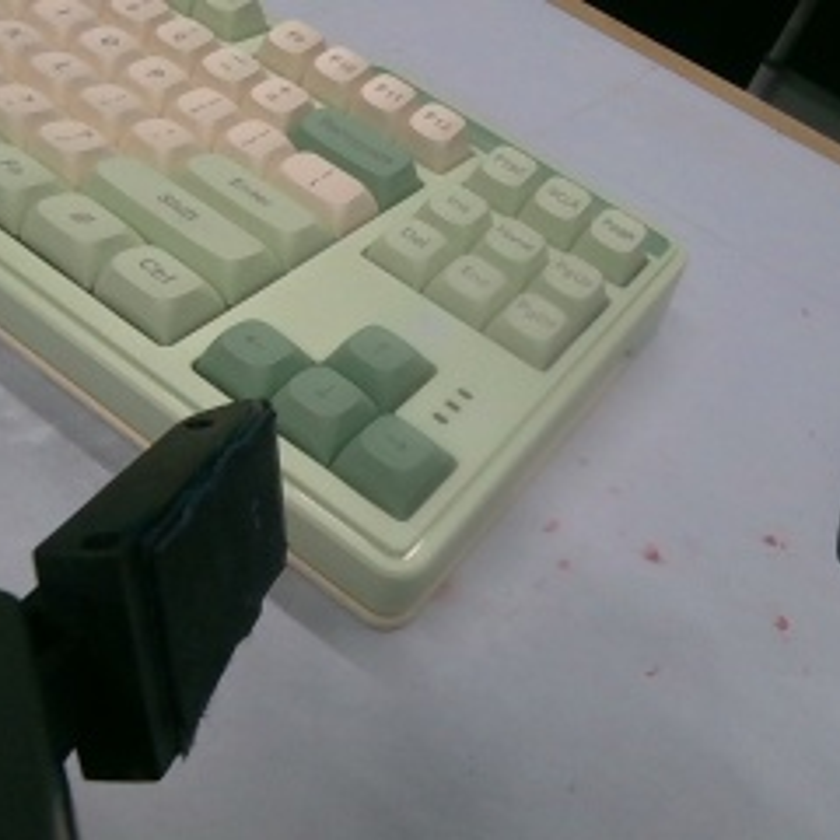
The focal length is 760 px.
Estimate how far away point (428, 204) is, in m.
0.21
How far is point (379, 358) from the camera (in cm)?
16.8
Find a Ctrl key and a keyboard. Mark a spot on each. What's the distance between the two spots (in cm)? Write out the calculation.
Ctrl key: at (155, 292), depth: about 16.3 cm
Keyboard: at (222, 218), depth: about 18.3 cm
Offset across the image: about 2.2 cm
Depth offset = 18.3 - 16.3 = 2.0 cm
Straight-line distance = sqrt(offset across the image^2 + depth offset^2) = sqrt(2.2^2 + 2.0^2) = 3.0 cm
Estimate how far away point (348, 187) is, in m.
0.20
